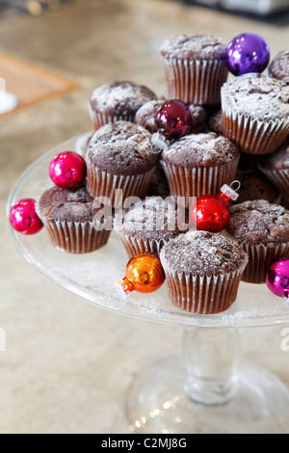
(1) How far are point (136, 113) and the chocolate muffin at (203, 271) from each other? Use mm. Leave out the unit.
Solution: 177
(2) Estimate the camera's range to the red christmas bauble at (213, 210). Use mm. Leave out the unit.
Solution: 654
(3) How far away does the paper muffin liner at (202, 289) sit from the point where this was shot? Use mm. Leave out the unit.
Solution: 651
